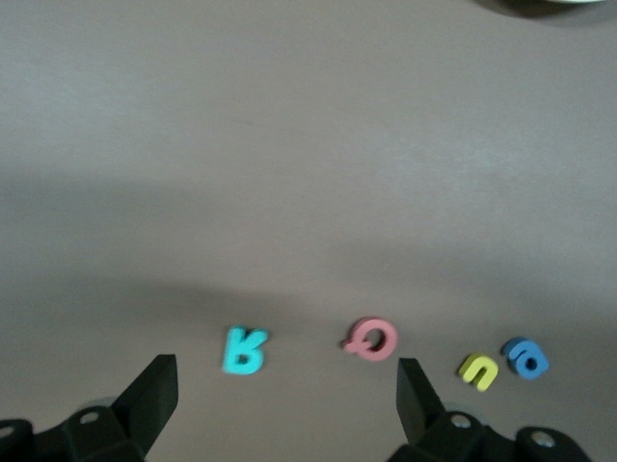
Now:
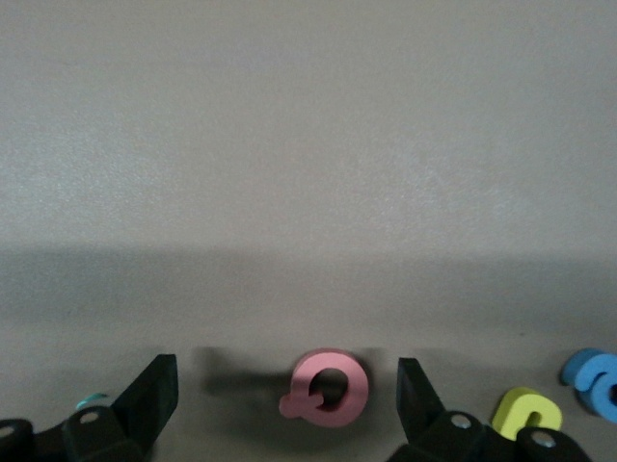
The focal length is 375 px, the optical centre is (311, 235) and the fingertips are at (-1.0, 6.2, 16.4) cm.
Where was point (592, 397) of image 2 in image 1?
[516, 363]
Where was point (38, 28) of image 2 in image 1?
[239, 98]
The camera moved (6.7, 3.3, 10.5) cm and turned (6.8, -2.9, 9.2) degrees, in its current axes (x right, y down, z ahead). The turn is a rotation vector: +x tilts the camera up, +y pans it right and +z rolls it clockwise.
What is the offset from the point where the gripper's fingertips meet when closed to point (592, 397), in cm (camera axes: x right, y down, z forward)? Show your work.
In image 1: (516, 363)
Lens distortion: small, but the parallax is too slight for a reliable depth
Depth ≈ 16.0 cm
Right of the camera = (x - centre x) * depth / focal length = (592 - 311) * 16.0 / 375 = 12.0 cm
Down from the camera = (y - centre y) * depth / focal length = (397 - 235) * 16.0 / 375 = 6.9 cm
From the fingertips = (right, down, depth) - fingertips = (12.0, 6.9, 16.0) - (-1.0, 6.2, 16.4) = (13.0, 0.7, -0.4) cm
Between the fingers? no
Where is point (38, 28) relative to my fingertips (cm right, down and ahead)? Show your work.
In image 1: (239, 98)
Lens distortion: small
With the camera's turn undone = (239, 98) rotated by (-6.8, 2.9, -9.2) degrees = (244, 158)
Disparity in x = 244 - 38 = 206 px
Pixels from centre = 244 - 311 = -67 px
Depth = (focal length * move right - pixels from centre * move ahead) / disparity = (375 * 6.7 - (-67) * 10.5) / 206 = (2512.5 - (-703.5)) / 206 = 3216 / 206 = 15.6 cm
Right of the camera ≈ -11.5 cm
Down from the camera ≈ -8.7 cm
From the fingertips = (right, down, depth) - fingertips = (-11.5, -8.7, 15.6) - (-1.0, 6.2, 16.4) = (-10.5, -14.9, -0.8) cm
Between the fingers? no
